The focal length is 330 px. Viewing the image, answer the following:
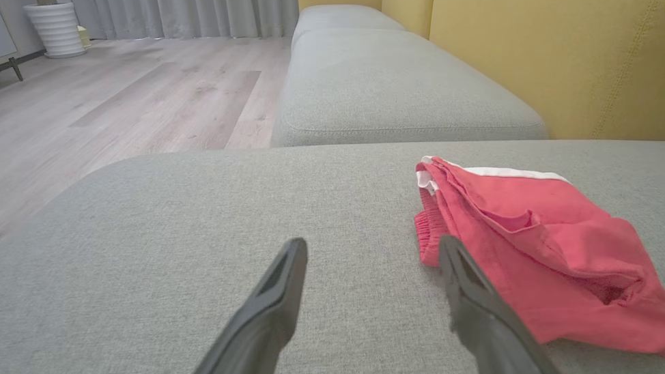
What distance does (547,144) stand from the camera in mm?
448

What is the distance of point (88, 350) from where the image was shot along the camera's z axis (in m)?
0.213

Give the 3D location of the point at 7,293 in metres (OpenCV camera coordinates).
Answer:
(-0.250, 0.082, 0.265)

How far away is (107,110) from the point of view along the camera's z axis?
1.751 meters

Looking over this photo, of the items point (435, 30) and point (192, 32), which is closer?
point (435, 30)

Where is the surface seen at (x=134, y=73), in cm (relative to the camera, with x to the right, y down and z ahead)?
(-127.4, -73.2, 235.0)

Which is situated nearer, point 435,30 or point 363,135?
point 363,135

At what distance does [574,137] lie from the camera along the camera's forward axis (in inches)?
25.21

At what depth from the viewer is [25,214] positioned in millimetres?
1004

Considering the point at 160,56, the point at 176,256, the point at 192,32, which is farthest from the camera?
the point at 192,32

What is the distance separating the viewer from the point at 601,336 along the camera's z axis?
16.1cm

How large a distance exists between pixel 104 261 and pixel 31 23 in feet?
11.418

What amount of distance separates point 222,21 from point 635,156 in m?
3.768

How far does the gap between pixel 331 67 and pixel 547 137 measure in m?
0.534

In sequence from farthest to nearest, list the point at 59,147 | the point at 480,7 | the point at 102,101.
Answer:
the point at 102,101 → the point at 59,147 → the point at 480,7

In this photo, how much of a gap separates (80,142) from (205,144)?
1.632 feet

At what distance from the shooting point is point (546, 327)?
0.561ft

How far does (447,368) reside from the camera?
0.601 feet

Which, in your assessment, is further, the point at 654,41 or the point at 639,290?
the point at 654,41

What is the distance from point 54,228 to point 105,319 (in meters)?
0.162

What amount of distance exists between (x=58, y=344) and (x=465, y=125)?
0.629 meters

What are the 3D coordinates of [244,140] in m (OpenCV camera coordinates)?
(-0.352, -0.185, 1.415)

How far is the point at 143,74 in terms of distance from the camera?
2352mm
